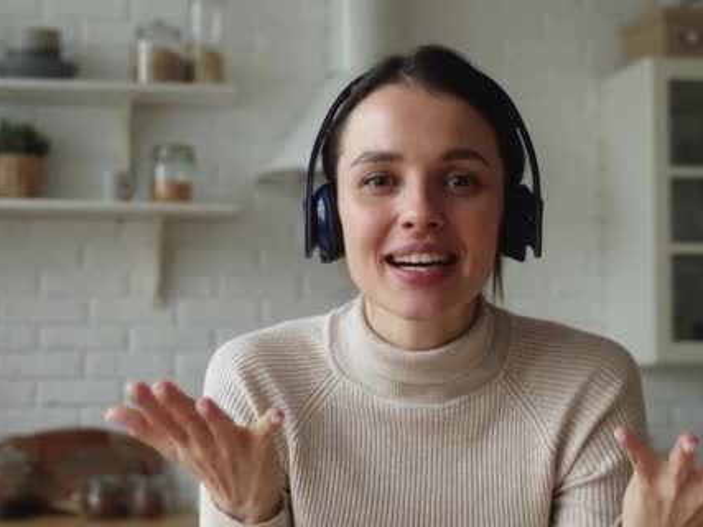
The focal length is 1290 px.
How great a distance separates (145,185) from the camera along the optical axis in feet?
13.0

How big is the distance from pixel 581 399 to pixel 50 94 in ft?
8.45

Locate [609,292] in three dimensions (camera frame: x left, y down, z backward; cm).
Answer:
(-83, 9, -415)

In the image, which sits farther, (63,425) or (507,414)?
(63,425)

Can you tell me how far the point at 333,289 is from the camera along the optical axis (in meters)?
4.03

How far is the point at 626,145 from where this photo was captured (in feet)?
13.2

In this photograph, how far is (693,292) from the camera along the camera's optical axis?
385 cm

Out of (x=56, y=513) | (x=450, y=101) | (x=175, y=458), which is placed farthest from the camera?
(x=56, y=513)

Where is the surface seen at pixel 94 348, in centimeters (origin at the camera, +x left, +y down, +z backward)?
(78, 26, -393)

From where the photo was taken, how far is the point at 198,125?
158 inches

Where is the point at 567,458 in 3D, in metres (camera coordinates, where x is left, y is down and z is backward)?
(-0.26, 0.24, -1.58)

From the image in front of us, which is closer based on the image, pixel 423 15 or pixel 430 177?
pixel 430 177

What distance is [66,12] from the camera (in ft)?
13.0

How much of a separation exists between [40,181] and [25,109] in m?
0.26

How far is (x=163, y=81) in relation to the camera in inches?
149

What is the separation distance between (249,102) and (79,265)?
28.5 inches

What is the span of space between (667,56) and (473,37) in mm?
640

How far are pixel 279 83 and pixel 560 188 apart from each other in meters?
0.97

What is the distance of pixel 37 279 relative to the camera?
154 inches

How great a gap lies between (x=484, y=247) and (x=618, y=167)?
8.74 ft

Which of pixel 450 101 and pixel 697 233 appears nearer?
pixel 450 101

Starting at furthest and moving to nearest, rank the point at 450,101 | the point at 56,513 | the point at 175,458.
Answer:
the point at 56,513 → the point at 450,101 → the point at 175,458

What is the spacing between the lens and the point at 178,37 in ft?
12.7
